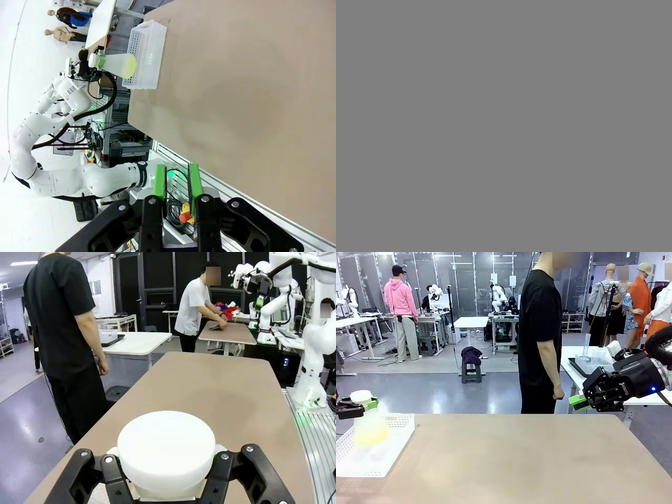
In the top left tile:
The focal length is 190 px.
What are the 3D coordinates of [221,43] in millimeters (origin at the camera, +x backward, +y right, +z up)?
(-491, 149, 245)

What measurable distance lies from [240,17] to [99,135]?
1.709m

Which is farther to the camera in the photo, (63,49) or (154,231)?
(63,49)

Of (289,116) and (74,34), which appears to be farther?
(74,34)

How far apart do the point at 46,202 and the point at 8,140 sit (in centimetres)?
217.2

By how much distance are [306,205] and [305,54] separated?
315 mm

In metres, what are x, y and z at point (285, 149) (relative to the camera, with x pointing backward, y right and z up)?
(-0.351, 0.247, -0.042)

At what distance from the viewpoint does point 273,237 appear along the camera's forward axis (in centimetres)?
6.9

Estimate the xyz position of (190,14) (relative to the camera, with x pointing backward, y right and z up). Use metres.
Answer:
(-0.588, 0.078, 0.406)

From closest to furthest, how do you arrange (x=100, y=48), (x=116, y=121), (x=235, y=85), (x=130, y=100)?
1. (x=235, y=85)
2. (x=100, y=48)
3. (x=130, y=100)
4. (x=116, y=121)

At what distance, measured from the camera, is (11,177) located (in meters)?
3.114

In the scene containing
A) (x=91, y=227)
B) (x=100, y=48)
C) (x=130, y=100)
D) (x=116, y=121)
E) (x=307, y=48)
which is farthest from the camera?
(x=116, y=121)

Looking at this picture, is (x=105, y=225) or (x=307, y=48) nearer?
(x=105, y=225)

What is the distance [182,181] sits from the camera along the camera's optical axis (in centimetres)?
82.5

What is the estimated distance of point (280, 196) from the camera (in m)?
0.351

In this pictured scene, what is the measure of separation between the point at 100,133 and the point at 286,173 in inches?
68.10

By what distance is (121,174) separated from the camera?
2.515 ft

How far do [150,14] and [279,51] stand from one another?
2.293ft

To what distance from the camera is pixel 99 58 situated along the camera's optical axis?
626 mm

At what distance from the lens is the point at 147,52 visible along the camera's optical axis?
69.0cm

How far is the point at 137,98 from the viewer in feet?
2.913

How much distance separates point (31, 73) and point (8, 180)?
255.0 cm

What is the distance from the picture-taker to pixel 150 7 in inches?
74.44
